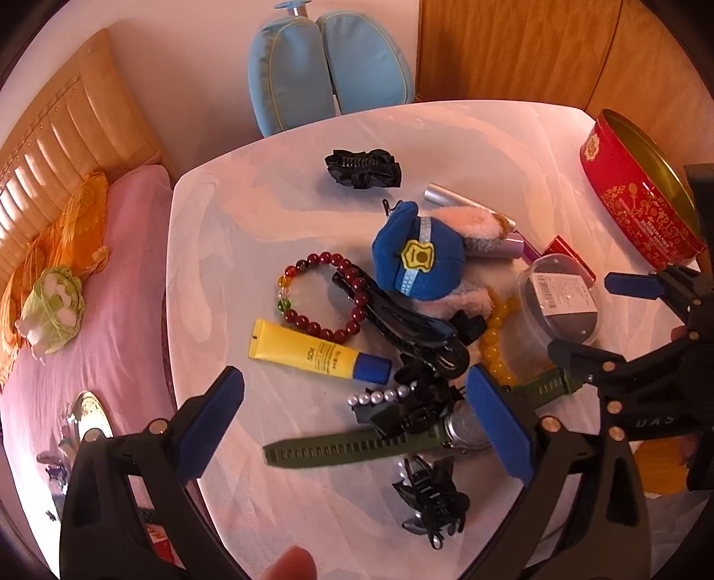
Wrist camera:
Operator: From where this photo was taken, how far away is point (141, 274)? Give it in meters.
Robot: 0.531 m.
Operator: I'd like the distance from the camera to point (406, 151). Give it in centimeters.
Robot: 26.2 cm.
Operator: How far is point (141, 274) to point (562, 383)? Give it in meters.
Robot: 0.790 m.
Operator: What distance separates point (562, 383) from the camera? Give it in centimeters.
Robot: 14.6 cm.
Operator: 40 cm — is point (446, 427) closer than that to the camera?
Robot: Yes.
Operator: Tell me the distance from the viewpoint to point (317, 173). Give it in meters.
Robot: 0.256 m.
